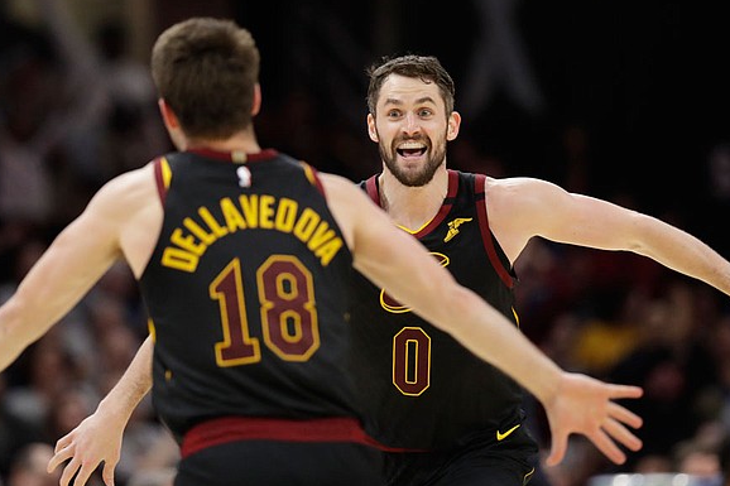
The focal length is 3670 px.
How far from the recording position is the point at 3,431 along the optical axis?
25.0 meters

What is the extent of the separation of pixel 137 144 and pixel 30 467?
389 inches

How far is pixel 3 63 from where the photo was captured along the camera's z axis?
107ft

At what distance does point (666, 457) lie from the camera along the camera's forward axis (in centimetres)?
2915

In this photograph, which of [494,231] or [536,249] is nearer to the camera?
[494,231]

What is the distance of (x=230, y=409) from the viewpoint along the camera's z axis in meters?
9.10

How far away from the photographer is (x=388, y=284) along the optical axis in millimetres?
9711

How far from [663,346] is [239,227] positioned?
70.0ft

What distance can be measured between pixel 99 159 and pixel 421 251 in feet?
74.9

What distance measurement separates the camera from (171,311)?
930cm

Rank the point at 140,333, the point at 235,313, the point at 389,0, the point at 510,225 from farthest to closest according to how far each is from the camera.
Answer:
1. the point at 389,0
2. the point at 140,333
3. the point at 510,225
4. the point at 235,313

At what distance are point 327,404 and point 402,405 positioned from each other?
379 centimetres

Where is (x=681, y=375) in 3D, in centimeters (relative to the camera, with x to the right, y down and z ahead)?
(260, 109, 3013)

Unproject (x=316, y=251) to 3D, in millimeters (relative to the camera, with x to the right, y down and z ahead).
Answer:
(-124, 23, 9367)

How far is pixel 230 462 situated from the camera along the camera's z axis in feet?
29.6

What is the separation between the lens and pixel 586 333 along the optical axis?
32.6 meters

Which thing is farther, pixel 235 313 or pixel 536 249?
pixel 536 249

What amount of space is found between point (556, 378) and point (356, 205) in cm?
69

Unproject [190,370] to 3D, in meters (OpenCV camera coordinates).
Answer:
(-0.44, 0.32, 9.21)

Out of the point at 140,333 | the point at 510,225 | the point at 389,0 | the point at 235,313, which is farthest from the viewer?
the point at 389,0

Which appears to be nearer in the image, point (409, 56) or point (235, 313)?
point (235, 313)

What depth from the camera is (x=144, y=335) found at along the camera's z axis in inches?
1184

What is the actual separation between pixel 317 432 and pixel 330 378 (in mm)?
158
